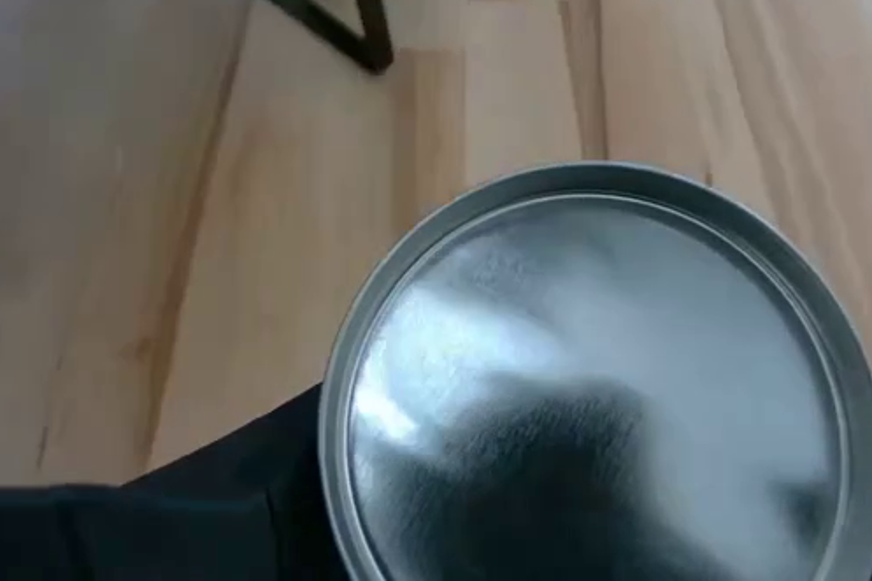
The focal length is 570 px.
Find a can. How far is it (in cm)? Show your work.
Pixel: (600, 395)
Edge pixels: (328, 372), (869, 372)
Size in the image = 869 - 328 = 541 px
Actual size ~ 6.8 cm
Depth = focal length * actual size / size in the image = 570 * 6.8 / 541 = 7.2 cm
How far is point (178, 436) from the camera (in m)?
0.166
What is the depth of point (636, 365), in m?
0.073
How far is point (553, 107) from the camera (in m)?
0.227
